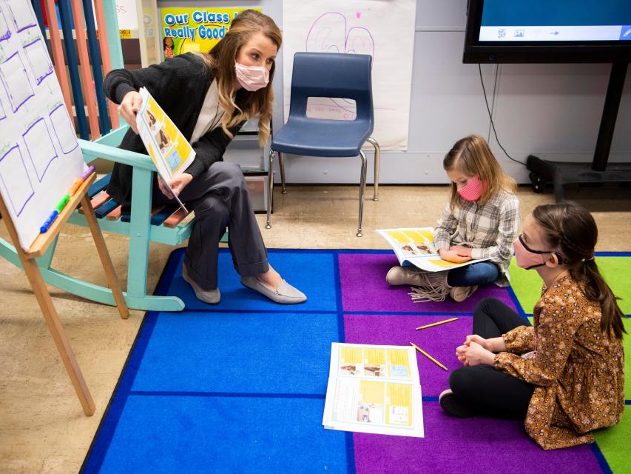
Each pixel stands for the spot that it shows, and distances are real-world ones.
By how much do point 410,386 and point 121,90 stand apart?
4.34 feet

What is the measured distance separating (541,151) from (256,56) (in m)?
2.09

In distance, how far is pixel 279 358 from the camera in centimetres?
192

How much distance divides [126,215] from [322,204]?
133 centimetres

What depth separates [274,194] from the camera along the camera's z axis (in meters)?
3.33

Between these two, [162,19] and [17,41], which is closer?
[17,41]

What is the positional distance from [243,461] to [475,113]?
2468 millimetres

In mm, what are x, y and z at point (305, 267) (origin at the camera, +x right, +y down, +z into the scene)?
(-46, 135, 2519)

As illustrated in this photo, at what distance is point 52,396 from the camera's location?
5.73 ft

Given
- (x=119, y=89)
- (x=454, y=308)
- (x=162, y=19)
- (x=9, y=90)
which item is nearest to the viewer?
(x=9, y=90)

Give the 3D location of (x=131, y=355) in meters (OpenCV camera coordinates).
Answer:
(-0.62, 0.40, 1.93)

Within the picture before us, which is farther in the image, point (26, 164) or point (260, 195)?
point (260, 195)

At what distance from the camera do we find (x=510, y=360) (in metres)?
1.57

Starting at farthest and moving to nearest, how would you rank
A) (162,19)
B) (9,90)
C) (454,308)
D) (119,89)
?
1. (162,19)
2. (454,308)
3. (119,89)
4. (9,90)

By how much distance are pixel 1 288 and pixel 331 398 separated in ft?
4.84

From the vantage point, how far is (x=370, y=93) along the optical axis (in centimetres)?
303

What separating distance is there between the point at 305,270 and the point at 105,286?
2.72ft

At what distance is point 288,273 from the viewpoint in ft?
8.08

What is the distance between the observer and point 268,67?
210 centimetres

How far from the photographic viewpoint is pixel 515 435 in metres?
1.63

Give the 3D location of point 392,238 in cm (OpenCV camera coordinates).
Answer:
(33, 0, 245)

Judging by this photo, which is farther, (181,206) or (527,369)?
(181,206)

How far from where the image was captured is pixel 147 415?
5.51 feet
